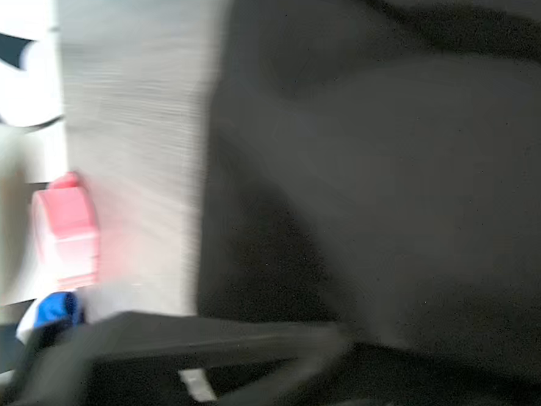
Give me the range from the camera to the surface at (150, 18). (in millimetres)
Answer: 341 mm from the camera.
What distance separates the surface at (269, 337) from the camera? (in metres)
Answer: Maybe 0.134 m.
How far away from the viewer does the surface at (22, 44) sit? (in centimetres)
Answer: 65.9 cm, roughly.
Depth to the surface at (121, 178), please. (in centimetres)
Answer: Close to 44.3 cm.
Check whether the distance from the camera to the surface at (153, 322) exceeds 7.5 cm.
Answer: Yes
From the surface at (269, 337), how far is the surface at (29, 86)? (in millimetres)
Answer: About 658 mm.
